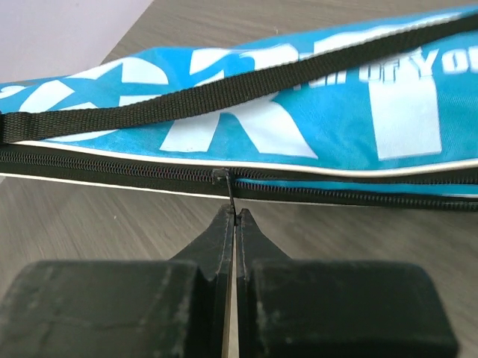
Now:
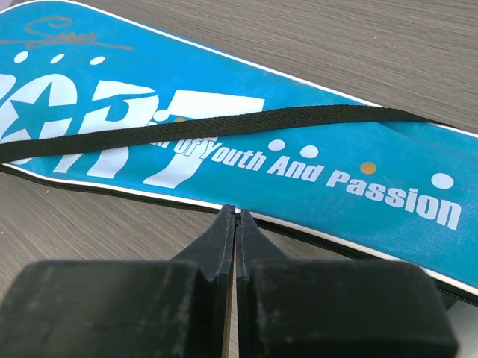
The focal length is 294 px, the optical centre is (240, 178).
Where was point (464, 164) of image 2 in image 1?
out of view
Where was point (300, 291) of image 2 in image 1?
on the gripper
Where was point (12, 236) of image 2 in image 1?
[124, 220]
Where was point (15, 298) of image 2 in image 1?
on the gripper
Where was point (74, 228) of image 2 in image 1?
[194, 219]
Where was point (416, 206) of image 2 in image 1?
out of view
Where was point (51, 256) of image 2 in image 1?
[163, 249]
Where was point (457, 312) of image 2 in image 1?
out of view
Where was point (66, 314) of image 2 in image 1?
on the gripper
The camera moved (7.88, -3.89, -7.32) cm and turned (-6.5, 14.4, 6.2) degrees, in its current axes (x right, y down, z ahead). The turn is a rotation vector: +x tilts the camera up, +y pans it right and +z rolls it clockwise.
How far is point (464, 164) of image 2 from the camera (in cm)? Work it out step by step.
Same point in image 1: out of view, so can't triangulate
Depth ≈ 20.1 cm
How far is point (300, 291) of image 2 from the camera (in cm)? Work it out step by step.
Same point in image 1: it moves with the camera, so can't triangulate
Depth ≈ 3.2 cm
